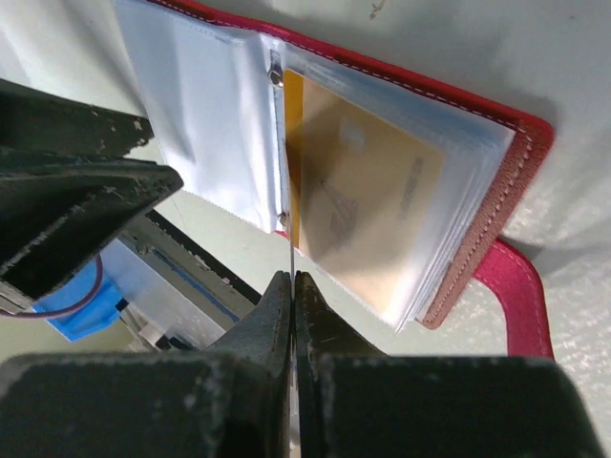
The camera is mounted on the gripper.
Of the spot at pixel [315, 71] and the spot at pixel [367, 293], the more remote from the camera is the spot at pixel [367, 293].
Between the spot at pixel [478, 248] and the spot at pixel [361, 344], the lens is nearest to the spot at pixel [361, 344].
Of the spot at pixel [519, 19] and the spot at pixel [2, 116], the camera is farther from the spot at pixel [2, 116].
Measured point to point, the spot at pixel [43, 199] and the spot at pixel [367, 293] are 13 cm apart.
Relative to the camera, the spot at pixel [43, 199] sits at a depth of 15 cm.
